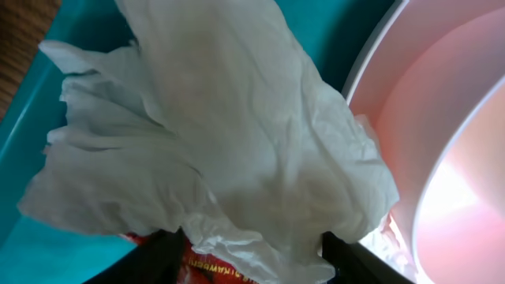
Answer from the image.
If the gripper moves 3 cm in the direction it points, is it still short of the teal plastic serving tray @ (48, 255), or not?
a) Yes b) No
b
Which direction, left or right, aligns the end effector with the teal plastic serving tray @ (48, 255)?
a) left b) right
a
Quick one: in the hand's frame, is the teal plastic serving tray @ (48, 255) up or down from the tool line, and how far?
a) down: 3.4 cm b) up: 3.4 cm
a
